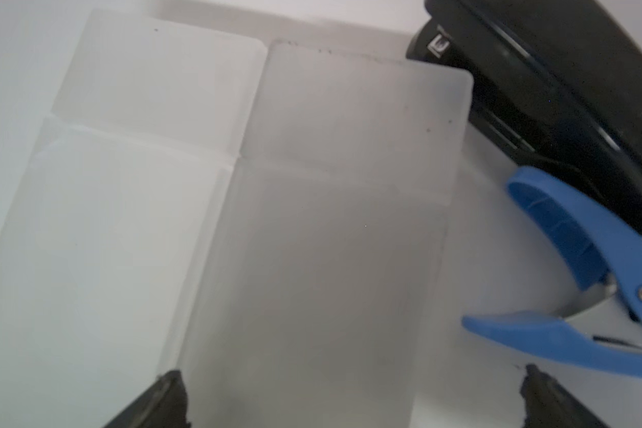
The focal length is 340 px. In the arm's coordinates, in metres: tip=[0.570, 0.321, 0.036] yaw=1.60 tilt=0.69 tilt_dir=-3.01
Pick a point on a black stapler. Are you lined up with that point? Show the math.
Black stapler: at (571, 76)
Spot straight below the gripper: (353, 371)
Error right in the picture ≈ 0.061 m
Error up in the picture ≈ 0.079 m
Picture right, in the arm's axes = (cos(yaw), sin(yaw)) = (cos(1.60), sin(1.60)) = (-0.029, 1.000)
Picture up, in the arm's axes = (-sin(yaw), cos(yaw)) = (-1.000, -0.029)
Move = error right × picture right + error up × picture up = 0.061 × (-0.029, 1.000) + 0.079 × (-1.000, -0.029) = (-0.081, 0.059) m
Goal = tip + move = (0.570, 0.321) + (-0.081, 0.059) = (0.489, 0.380) m
Length of the move = √((-0.081)² + 0.059²) = 0.100 m
Lined up (within 0.02 m)? 0.100 ≥ 0.02, so no
